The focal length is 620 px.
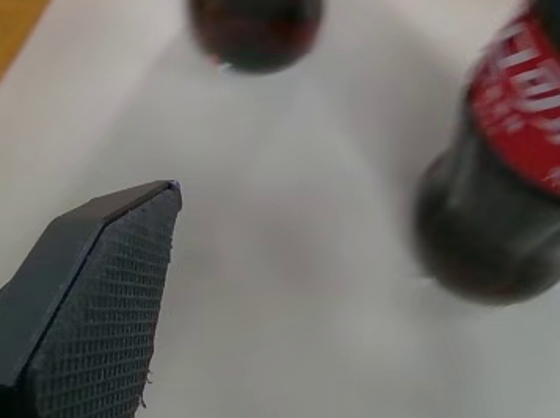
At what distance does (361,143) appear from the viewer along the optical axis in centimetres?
24.0

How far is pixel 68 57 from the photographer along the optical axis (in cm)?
25.5

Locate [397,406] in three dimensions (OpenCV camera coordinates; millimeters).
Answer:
(37, 62, 197)

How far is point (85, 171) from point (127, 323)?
161 mm

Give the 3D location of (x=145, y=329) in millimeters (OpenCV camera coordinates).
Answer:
(-19, 17, 90)

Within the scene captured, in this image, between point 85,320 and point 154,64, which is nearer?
point 85,320

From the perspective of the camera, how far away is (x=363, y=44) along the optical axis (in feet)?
0.86

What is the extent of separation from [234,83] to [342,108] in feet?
0.15

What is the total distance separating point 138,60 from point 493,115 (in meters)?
0.16

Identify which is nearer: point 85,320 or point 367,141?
point 85,320

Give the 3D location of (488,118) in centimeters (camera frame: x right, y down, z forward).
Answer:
(5.0, -2.2, 14.5)

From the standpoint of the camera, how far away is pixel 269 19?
8.61 inches

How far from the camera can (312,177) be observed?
23.3 centimetres

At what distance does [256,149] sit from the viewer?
238 millimetres

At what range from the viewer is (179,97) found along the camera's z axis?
248 millimetres

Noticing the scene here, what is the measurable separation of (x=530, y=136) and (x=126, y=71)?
0.17 m

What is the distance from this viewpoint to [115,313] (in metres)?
0.08

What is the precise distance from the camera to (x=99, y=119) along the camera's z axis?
243 mm

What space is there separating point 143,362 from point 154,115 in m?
0.17

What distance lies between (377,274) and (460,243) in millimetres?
34
